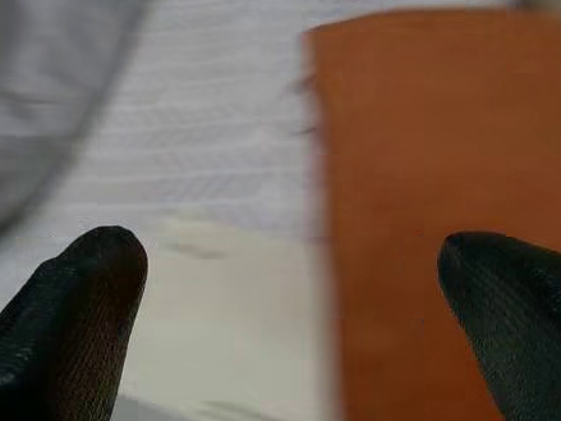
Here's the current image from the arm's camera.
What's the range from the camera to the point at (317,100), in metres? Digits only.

0.382

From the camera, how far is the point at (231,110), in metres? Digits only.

0.498

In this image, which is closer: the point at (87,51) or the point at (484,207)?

point at (484,207)

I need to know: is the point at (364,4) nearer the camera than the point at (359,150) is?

No.

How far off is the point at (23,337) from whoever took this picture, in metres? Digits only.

0.062

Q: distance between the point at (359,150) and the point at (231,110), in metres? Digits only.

0.204

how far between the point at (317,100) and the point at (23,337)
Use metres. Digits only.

0.339

